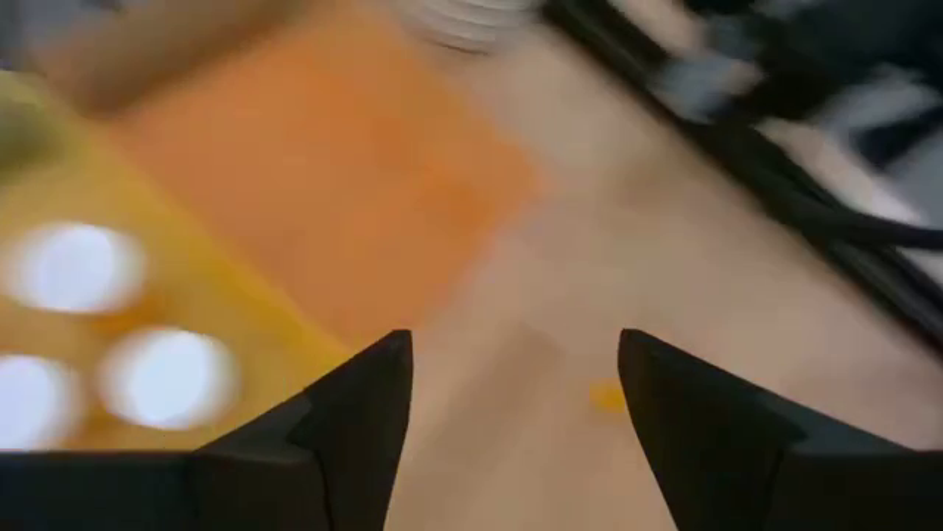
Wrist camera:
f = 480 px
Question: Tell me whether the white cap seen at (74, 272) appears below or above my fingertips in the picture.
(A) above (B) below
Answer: A

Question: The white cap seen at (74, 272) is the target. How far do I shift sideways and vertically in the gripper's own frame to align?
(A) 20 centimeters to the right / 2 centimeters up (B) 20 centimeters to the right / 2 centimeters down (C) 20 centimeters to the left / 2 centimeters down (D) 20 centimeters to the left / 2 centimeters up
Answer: C

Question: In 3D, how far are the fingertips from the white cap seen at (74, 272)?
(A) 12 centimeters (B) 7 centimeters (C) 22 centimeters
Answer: C

